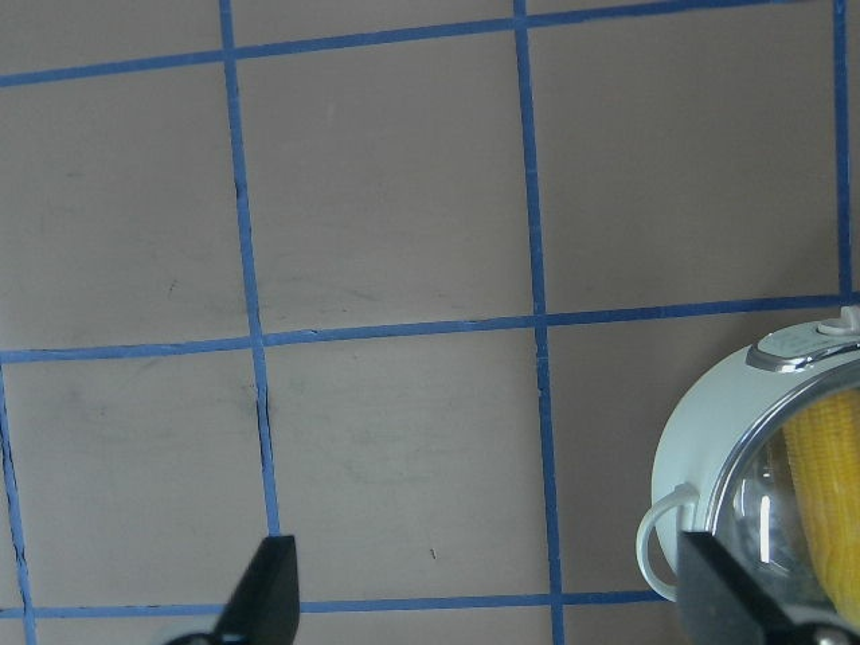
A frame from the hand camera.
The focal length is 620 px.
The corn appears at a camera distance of 16.2 inches.
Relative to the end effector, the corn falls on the right.
